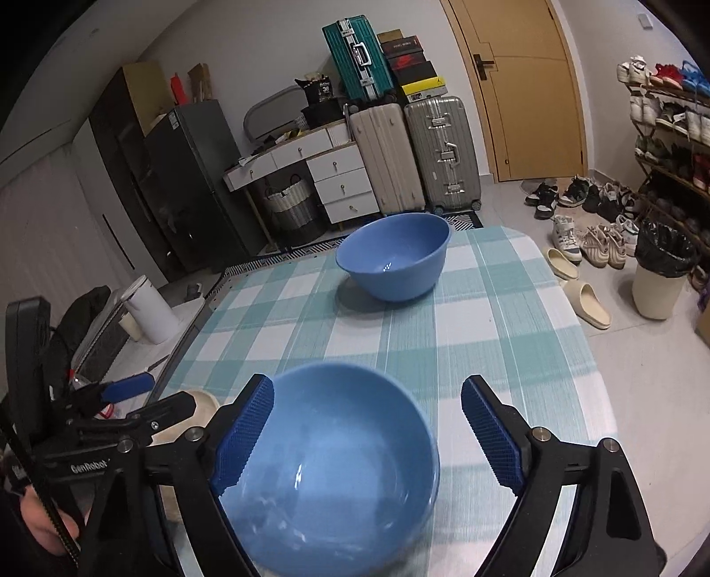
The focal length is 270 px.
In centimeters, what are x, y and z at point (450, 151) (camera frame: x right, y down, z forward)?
(46.8, -88.3, 130.5)

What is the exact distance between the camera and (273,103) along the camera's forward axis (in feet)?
5.03

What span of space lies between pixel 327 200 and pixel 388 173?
1.438ft

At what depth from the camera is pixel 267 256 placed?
1957 mm

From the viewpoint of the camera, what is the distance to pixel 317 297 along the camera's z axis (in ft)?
1.59

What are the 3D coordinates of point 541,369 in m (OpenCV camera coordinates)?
(0.186, 0.066, 0.244)

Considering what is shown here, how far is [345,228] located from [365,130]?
705mm

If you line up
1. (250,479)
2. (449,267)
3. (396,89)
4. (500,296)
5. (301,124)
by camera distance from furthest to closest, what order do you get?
(301,124) → (396,89) → (449,267) → (500,296) → (250,479)

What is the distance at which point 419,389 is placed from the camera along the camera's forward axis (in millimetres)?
282

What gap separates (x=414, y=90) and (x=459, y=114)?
12.15 inches

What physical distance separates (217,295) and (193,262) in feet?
2.47

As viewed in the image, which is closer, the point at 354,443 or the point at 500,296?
the point at 354,443

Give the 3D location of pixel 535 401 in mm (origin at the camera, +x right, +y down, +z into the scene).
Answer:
(166, 93, 221)

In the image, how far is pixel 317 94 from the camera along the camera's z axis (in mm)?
1221

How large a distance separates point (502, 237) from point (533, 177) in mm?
1868

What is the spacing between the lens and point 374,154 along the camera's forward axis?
1.41 m

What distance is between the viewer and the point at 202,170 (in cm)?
150.7

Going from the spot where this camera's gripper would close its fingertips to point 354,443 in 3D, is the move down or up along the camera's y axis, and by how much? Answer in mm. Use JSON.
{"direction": "down", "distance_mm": 83}

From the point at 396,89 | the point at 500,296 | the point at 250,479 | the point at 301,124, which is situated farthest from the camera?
the point at 301,124

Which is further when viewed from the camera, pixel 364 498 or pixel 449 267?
pixel 449 267

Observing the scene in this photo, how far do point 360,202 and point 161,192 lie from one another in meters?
1.76

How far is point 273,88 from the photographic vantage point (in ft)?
4.85

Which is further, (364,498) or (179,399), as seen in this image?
(364,498)

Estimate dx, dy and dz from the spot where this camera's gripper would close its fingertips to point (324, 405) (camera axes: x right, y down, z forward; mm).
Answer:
(-38, 48, 96)

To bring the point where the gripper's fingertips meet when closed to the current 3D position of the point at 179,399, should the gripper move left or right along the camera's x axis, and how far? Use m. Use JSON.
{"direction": "left", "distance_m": 0.124}

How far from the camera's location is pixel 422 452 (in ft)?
0.51

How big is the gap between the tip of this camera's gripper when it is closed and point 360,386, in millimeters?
82
